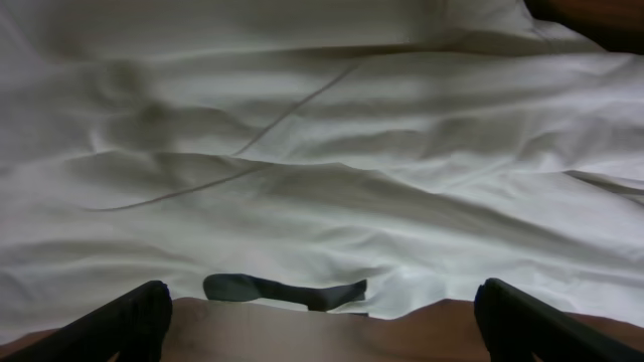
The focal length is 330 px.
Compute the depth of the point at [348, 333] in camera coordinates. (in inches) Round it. 8 inches
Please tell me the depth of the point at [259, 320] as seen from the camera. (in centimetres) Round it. 20 centimetres
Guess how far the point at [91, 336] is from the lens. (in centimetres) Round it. 6 centimetres
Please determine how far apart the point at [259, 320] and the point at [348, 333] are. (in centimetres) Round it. 6 centimetres
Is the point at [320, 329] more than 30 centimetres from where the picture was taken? No
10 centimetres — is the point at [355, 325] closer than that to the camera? No
